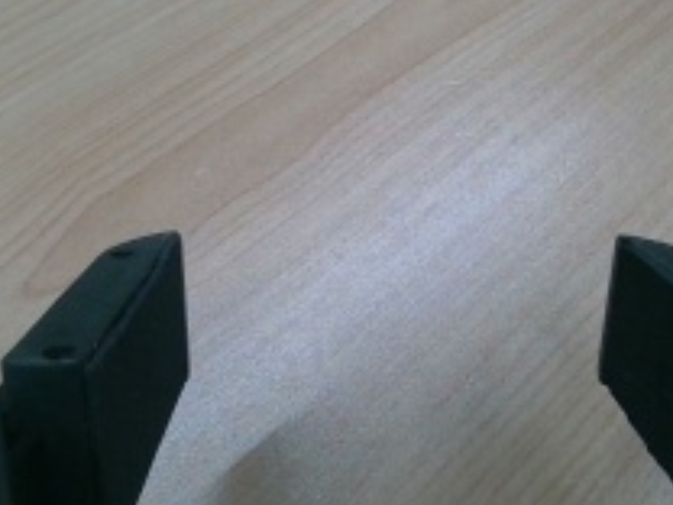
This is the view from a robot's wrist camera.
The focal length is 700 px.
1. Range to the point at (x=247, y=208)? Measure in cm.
14.8 centimetres
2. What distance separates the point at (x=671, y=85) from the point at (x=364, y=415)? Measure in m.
0.106 metres
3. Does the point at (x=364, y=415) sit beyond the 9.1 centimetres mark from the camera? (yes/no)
yes
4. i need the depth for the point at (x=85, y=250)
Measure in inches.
5.7 inches
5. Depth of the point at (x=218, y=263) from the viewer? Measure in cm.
14.0 centimetres
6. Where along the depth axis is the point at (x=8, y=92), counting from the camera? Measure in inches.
6.8 inches
